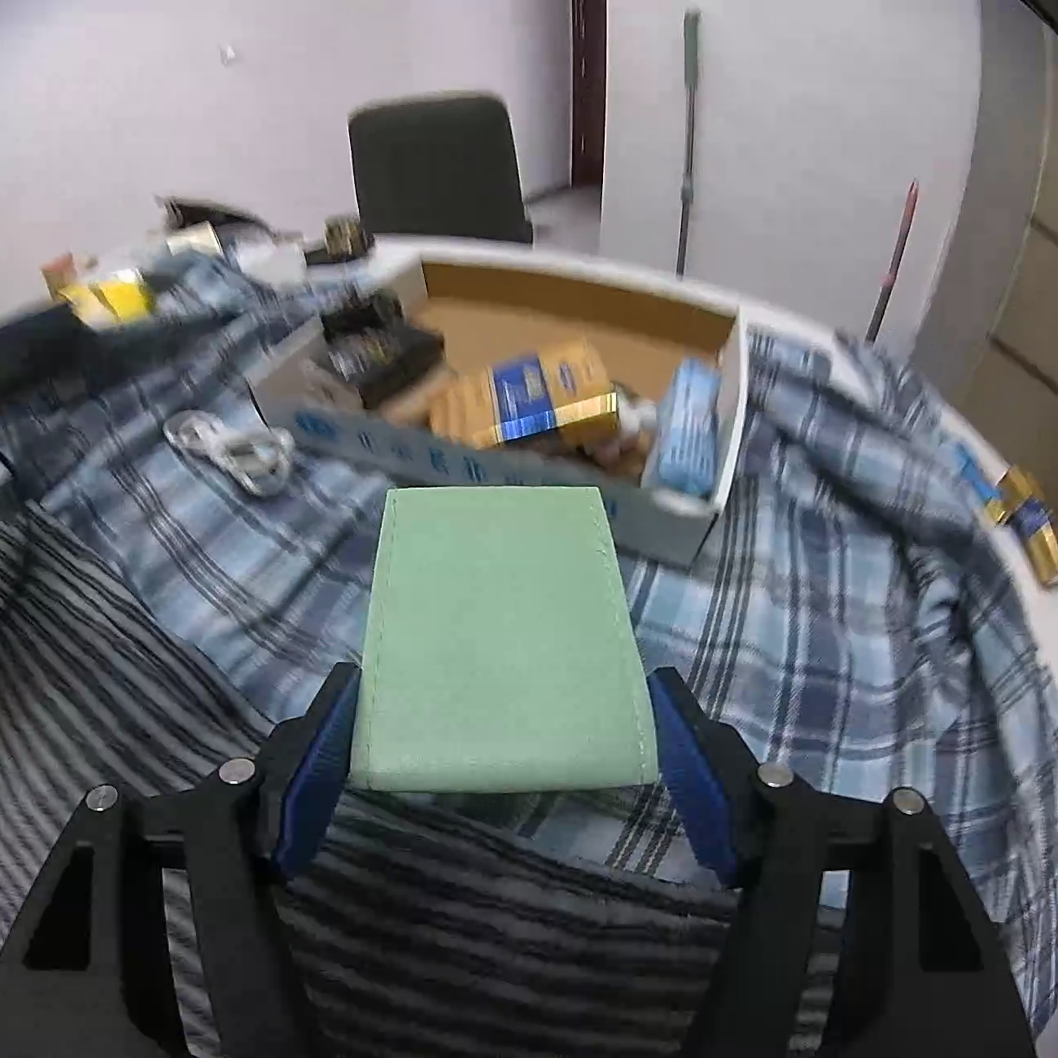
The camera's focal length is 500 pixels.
Question: open gripper how much for the folded green cloth? Answer in a sentence.
Answer: The physical width of the folded green cloth comes out to 68 millimeters.

Question: I need to know which of the folded green cloth and the dark packet is farther from the camera. Answer in a sentence.
Answer: Of the folded green cloth and the dark packet, the more remote from the camera is the dark packet.

Question: Let me know the depth of the pale blue tissue pack. Answer in a sentence.
Answer: Seen from the camera, the pale blue tissue pack lies at a depth of 186 millimeters.

Question: Determine whether the shallow cardboard box or the blue plaid blanket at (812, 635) is closer to the camera. Answer in a sentence.
Answer: Between the shallow cardboard box and the blue plaid blanket, the lens is nearest to the blue plaid blanket.

